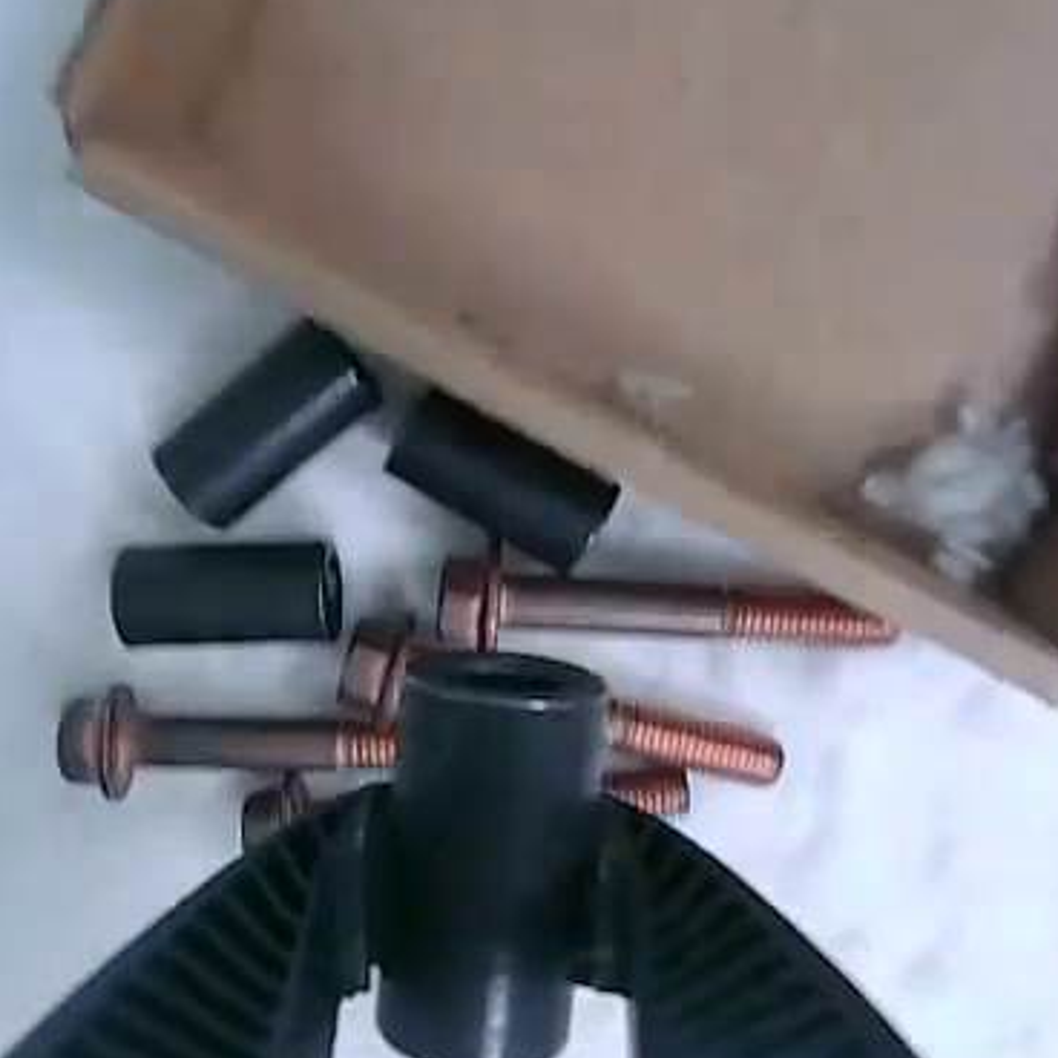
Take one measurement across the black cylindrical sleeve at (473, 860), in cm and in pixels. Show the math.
True span ≈ 1.9 cm
Edges: (396, 850), (587, 877)
Span in the image = sqrt((587 - 396)^2 + (877 - 850)^2) = 193 px
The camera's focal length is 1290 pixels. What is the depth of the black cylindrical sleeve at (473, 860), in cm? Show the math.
Distance from the camera = focal length * true span / span in the image = 1290 * 1.9 / 193 = 12.7 cm
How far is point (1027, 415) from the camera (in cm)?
20.4
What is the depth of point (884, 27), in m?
0.190
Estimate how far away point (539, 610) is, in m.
0.206
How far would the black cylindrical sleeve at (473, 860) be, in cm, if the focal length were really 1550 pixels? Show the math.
Distance from the camera = focal length * true span / span in the image = 1550 * 1.9 / 193 = 15.3 cm
